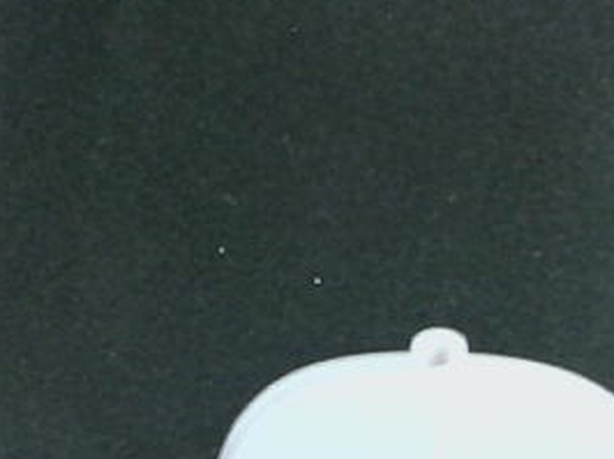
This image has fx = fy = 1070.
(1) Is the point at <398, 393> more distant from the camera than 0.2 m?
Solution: No.
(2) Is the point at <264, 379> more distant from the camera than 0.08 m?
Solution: Yes.
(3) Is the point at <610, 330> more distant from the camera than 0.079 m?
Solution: Yes.
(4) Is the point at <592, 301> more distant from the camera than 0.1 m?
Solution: Yes.
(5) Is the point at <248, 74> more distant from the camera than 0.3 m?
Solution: No.
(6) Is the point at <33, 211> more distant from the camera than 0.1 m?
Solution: Yes.
